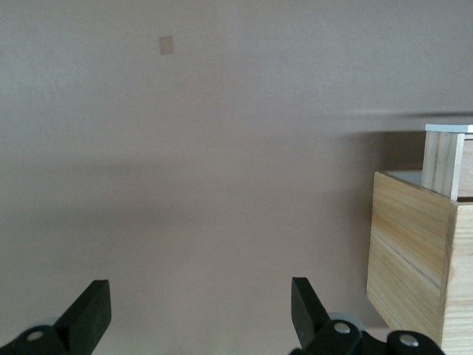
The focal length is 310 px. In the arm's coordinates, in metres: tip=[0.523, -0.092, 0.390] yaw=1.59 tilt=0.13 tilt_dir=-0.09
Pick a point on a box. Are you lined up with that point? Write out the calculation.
Box: pixel (421, 251)
Going straight down, the gripper lands at: (219, 155)
Offset right in the image ~ 0.287 m
Offset up in the image ~ -0.119 m
Image right, in the arm's axes = (cos(yaw), sin(yaw)) = (cos(1.59), sin(1.59)) = (-0.019, 1.000)
Image up, in the arm's axes = (-sin(yaw), cos(yaw)) = (-1.000, -0.019)
Move = offset right * image right + offset up * image up = 0.287 * (-0.019, 1.000) + (-0.119) * (-1.000, -0.019) = (0.114, 0.289) m
Goal = tip + move = (0.523, -0.092) + (0.114, 0.289) = (0.637, 0.197) m
Distance to move = sqrt(0.114**2 + 0.289**2) = 0.311 m
Lined up (within 0.02 m)? 0.311 >= 0.02, so no
